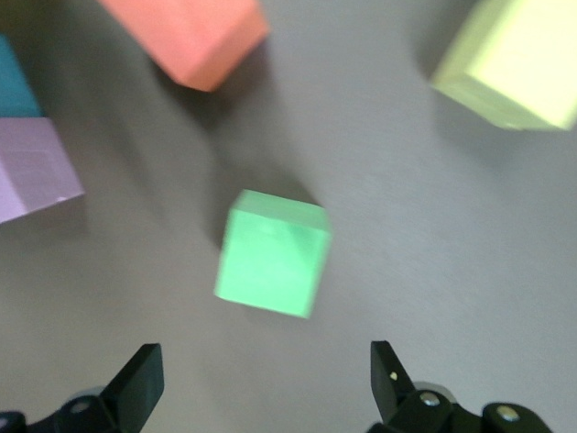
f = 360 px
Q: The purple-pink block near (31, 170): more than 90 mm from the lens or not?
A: yes
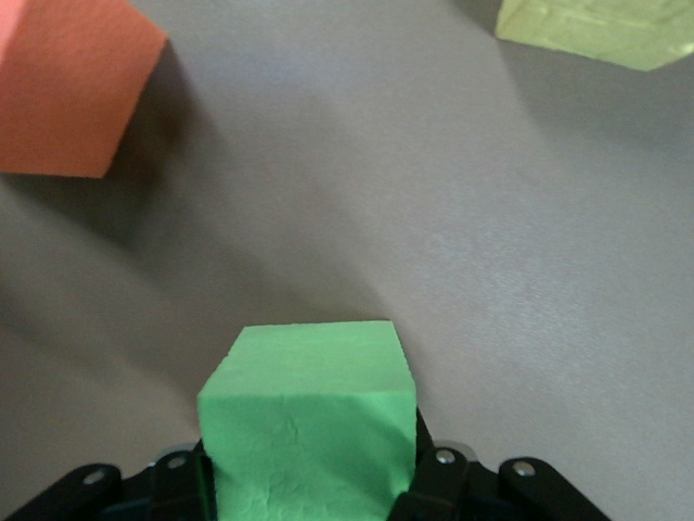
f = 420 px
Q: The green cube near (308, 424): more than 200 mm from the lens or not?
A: no
